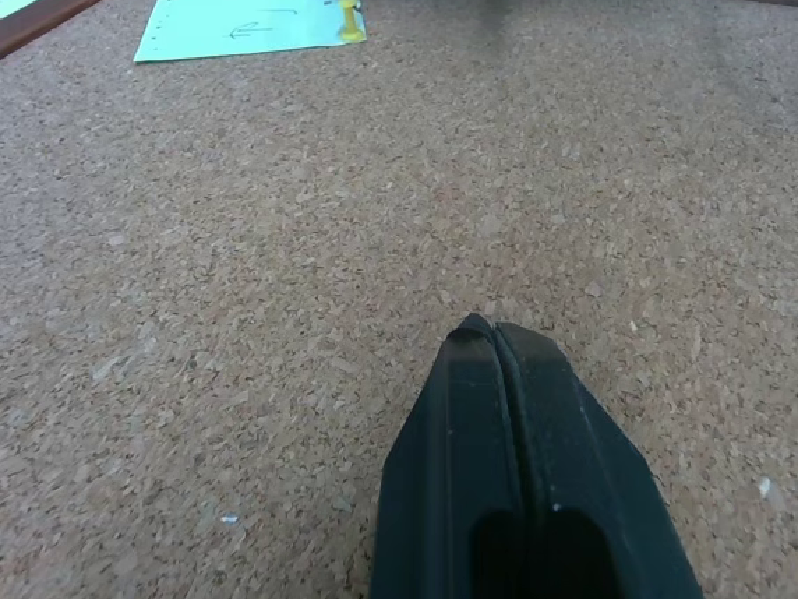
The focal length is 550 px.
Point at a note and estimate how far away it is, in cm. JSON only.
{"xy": [302, 16], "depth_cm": 19.8}
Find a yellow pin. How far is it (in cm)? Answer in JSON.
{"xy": [352, 34], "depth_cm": 18.8}
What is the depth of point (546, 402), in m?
0.072
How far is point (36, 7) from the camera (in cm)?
20.3
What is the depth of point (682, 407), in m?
0.099
